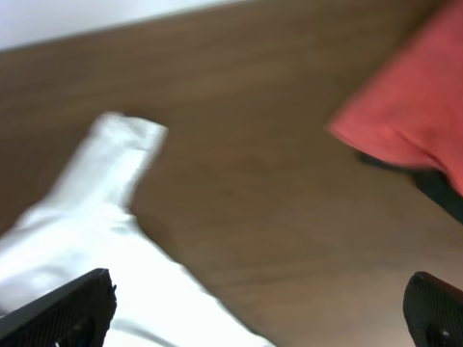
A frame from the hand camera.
gripper has to go left to reach the red garment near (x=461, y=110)?
Options: No | Yes
No

How far forward of the tool tip is the red garment, along the tool axis?
Options: 0.069 metres | 0.323 metres | 0.149 metres | 0.032 metres
0.323 metres

